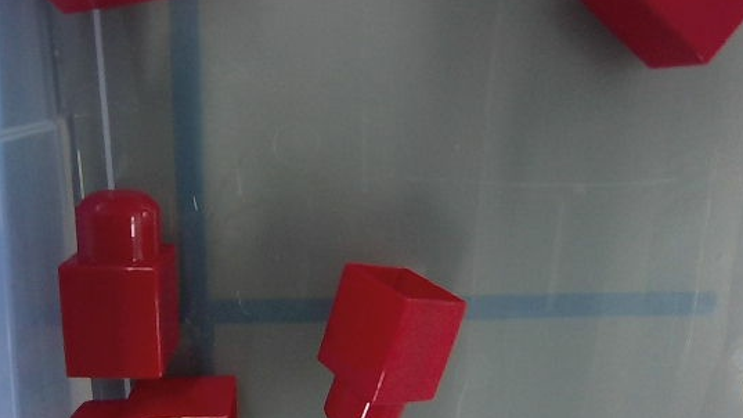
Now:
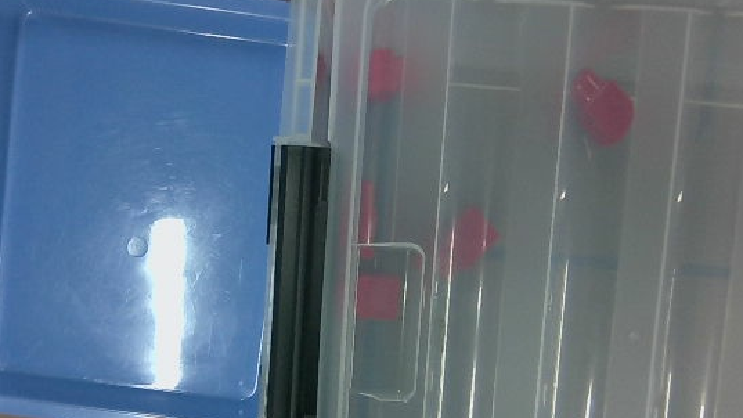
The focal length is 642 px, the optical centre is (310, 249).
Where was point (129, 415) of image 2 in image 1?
out of view
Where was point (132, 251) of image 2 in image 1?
out of view
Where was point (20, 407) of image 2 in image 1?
out of view
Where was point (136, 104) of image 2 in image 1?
out of view
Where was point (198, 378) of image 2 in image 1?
out of view
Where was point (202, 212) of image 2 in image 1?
out of view
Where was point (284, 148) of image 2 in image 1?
out of view
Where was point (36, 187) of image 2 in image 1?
out of view
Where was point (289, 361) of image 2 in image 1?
out of view
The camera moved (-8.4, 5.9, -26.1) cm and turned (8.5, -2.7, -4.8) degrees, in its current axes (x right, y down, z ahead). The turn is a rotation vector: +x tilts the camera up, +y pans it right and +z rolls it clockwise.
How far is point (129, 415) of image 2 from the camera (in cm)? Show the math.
Match in image 1: out of view, so can't triangulate
Depth by eye: about 47.5 cm
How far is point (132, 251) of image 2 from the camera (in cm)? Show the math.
Match in image 1: out of view, so can't triangulate
Depth by eye: about 49.1 cm
